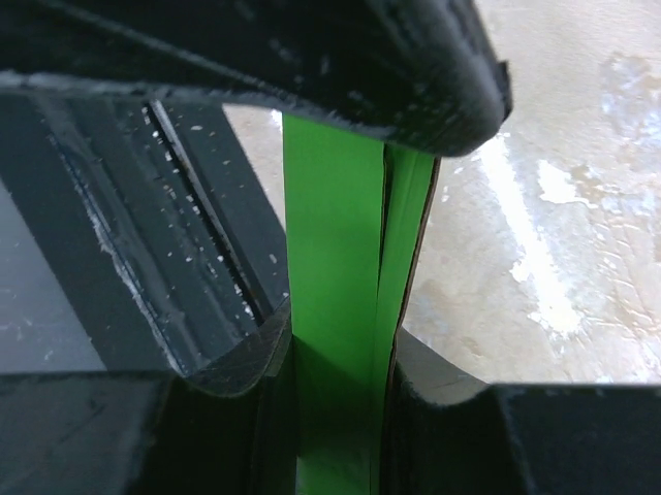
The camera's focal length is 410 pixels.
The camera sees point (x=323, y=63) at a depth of 0.041 metres.
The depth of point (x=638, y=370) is 0.213 metres.
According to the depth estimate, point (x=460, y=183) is 0.212 metres from the camera.
